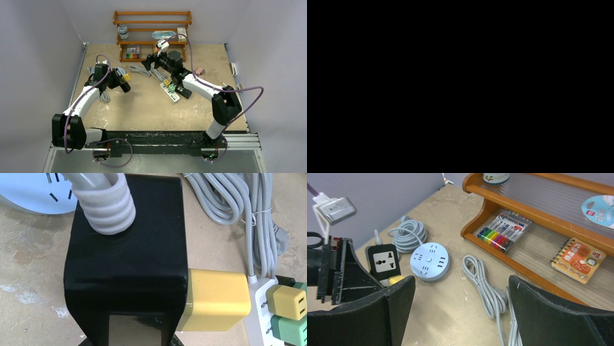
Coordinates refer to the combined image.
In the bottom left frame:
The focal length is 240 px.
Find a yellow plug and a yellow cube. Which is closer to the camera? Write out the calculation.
Yellow plug: at (215, 300), depth: about 12.2 cm
Yellow cube: at (287, 302), depth: about 32.7 cm
Depths: 12.2 < 32.7
Closer to the camera: yellow plug
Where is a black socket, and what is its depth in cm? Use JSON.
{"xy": [128, 256], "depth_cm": 6.5}
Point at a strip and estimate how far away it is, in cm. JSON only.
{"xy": [264, 334], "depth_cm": 37.3}
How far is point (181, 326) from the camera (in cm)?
13.6
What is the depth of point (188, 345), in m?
0.33
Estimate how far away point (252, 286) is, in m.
0.35
